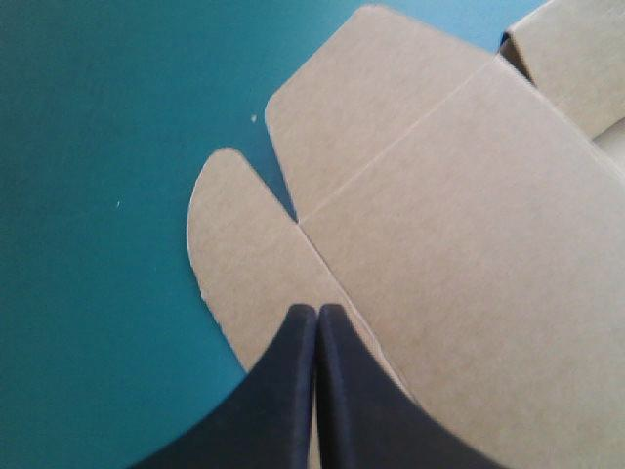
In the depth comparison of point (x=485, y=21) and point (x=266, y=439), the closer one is point (x=266, y=439).
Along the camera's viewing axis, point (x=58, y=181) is 44 cm out.
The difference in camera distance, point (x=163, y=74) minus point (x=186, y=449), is 39 cm.
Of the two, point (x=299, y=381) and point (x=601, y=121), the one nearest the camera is point (x=299, y=381).
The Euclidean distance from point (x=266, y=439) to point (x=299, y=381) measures 2 cm.
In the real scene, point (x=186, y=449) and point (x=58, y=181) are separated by 43 cm, point to point.
